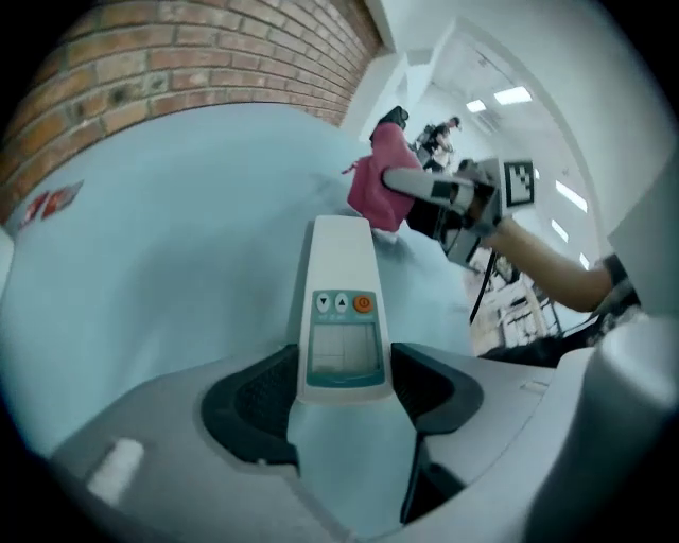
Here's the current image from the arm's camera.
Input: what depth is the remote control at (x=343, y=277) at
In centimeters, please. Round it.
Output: ~10 centimetres
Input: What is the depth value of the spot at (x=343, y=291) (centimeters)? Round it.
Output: ~10 centimetres
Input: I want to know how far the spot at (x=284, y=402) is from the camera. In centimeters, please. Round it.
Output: ~7 centimetres
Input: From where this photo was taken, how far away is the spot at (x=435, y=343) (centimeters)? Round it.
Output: ~16 centimetres
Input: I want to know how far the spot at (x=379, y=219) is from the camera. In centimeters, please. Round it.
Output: ~18 centimetres
